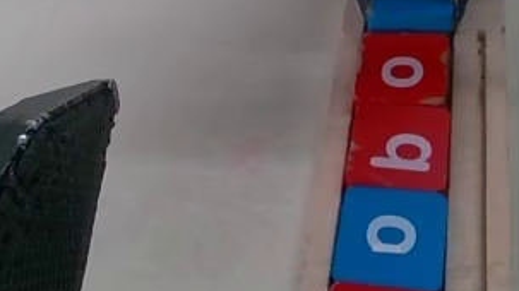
1. I need the width of the blue block seen at (391, 238).
(1) 2 centimetres
(2) 3 centimetres
2
